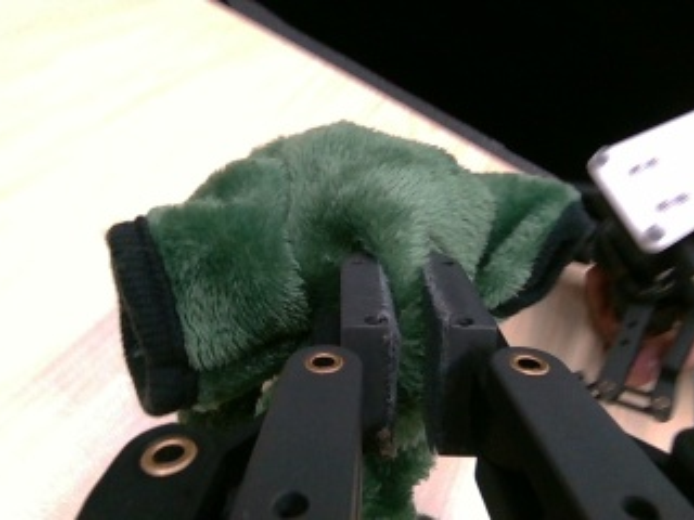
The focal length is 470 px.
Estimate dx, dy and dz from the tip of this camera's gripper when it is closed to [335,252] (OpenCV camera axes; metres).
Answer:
(-0.015, -0.008, 0.007)

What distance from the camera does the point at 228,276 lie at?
0.110 m

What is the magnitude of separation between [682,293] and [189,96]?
1.088 feet

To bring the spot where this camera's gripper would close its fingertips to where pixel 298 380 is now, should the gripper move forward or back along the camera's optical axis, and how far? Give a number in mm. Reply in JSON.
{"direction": "back", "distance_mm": 44}

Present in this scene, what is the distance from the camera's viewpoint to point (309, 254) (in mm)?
118

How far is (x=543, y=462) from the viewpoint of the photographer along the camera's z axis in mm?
54

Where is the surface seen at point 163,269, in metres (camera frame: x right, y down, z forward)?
(-0.042, 0.002, 0.107)

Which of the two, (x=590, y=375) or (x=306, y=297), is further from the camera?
(x=590, y=375)

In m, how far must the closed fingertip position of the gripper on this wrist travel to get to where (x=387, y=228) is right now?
0.014

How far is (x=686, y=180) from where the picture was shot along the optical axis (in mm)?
194

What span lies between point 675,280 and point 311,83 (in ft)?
1.001

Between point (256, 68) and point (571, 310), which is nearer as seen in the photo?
point (571, 310)

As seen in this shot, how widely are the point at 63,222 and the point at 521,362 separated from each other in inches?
10.15

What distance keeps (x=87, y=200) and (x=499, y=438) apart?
0.267 metres

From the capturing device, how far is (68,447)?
0.625ft

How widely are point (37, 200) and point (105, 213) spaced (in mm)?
35

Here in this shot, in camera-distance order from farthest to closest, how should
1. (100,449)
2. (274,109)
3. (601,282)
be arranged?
(274,109) → (601,282) → (100,449)

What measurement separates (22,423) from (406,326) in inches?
6.97

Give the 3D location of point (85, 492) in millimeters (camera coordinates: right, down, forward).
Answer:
(-102, 91, 183)

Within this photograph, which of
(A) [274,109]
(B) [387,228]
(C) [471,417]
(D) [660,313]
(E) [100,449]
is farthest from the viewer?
(A) [274,109]

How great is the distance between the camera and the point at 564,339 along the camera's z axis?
298 millimetres

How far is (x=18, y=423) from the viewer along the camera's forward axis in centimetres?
19.1

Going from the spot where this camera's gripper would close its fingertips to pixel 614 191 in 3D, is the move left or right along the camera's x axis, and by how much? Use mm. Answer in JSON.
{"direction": "right", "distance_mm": 109}

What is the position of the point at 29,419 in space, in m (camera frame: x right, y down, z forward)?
(-0.130, 0.065, 0.193)

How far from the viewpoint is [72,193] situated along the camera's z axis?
0.266 meters

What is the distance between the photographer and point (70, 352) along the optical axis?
0.700 feet

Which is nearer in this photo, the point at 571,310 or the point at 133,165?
the point at 133,165
